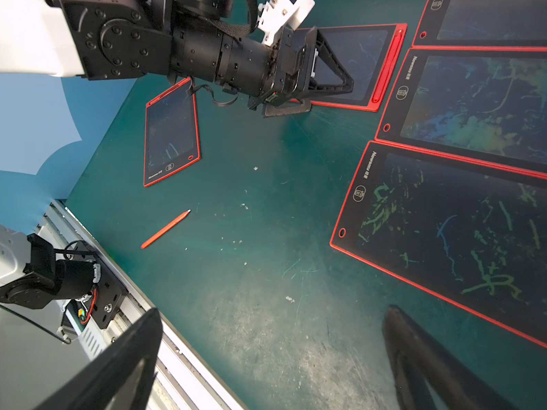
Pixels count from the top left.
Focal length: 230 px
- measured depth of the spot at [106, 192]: 20.8 inches
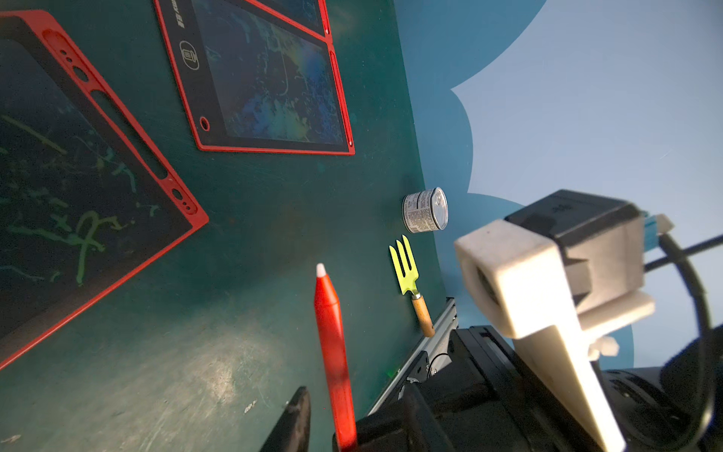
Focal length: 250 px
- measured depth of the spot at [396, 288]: 17.4 inches
